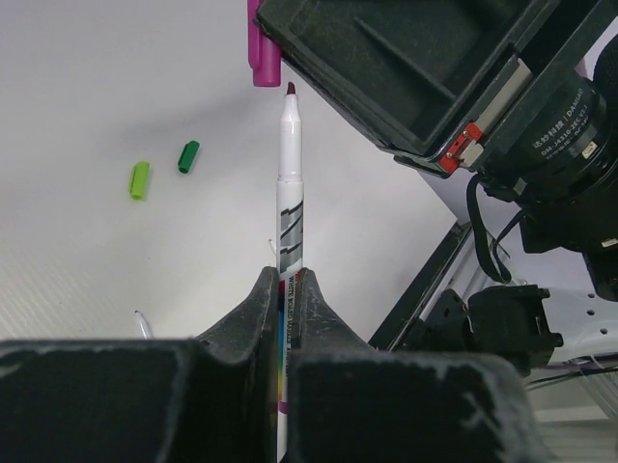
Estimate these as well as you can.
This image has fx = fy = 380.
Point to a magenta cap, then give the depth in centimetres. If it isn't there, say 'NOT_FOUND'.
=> (263, 48), 13.9 cm
